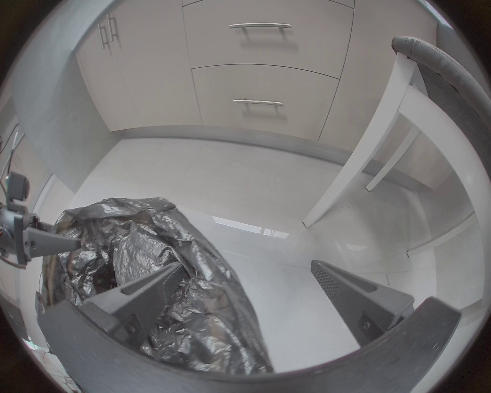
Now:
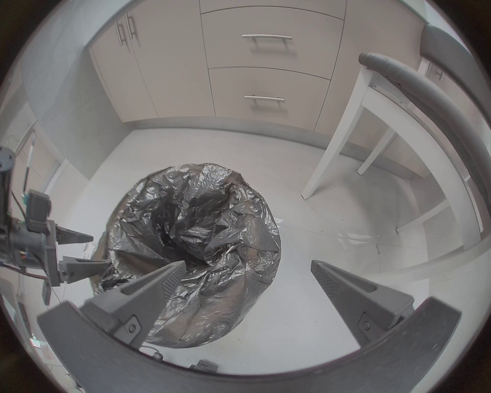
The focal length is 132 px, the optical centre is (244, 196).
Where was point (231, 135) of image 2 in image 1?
[221, 146]
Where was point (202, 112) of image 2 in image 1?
[188, 120]
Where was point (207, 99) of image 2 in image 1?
[192, 105]
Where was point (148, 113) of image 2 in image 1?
[133, 121]
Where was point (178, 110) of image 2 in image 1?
[163, 119]
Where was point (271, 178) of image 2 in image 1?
[267, 201]
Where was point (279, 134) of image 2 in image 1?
[276, 144]
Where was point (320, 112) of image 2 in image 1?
[325, 119]
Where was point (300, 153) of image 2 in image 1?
[301, 167]
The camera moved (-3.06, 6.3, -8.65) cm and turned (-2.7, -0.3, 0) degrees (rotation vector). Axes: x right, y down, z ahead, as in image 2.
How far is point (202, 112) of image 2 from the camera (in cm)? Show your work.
In image 1: (188, 120)
Lens distortion: too large to triangulate
Depth ≈ 55.5 cm
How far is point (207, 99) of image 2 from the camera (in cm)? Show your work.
In image 1: (192, 105)
Lens distortion: too large to triangulate
Depth ≈ 49.6 cm
